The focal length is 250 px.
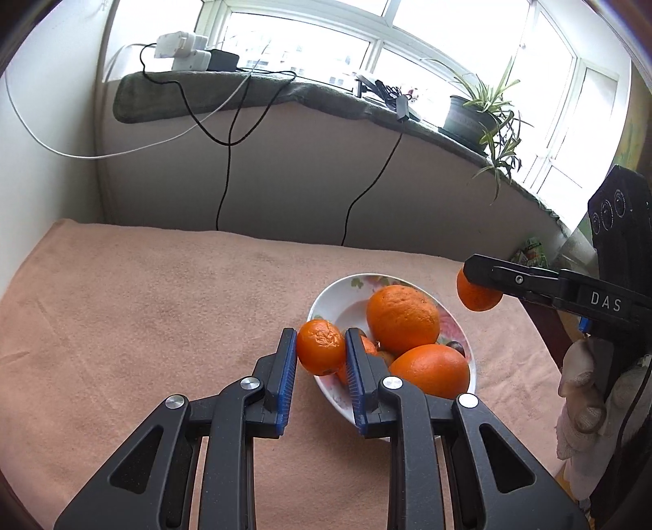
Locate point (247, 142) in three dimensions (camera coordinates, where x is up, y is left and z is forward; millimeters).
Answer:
(198, 114, 339)

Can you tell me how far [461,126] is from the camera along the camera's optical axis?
1.462 ft

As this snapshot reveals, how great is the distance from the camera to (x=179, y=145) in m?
0.32

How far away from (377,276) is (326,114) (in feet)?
0.86

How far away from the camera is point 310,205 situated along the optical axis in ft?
1.43

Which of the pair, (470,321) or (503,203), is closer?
(470,321)

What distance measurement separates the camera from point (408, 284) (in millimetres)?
273

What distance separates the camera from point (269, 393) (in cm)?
7.4

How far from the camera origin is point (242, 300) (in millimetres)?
235

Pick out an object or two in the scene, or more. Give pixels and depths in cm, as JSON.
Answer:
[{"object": "peach cloth", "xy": [142, 310], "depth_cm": 18.8}, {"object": "windowsill", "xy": [285, 92], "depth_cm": 29.7}]

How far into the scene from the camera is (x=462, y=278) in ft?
0.48

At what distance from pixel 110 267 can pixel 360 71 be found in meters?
0.78

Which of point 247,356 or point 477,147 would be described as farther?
point 477,147

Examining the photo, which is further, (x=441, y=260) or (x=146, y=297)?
(x=441, y=260)

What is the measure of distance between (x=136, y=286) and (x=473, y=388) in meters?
0.35

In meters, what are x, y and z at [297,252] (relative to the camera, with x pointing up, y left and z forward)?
(0.023, 0.029, 0.310)

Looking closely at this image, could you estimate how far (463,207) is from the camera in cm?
51.7

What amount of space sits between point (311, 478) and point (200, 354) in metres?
0.13
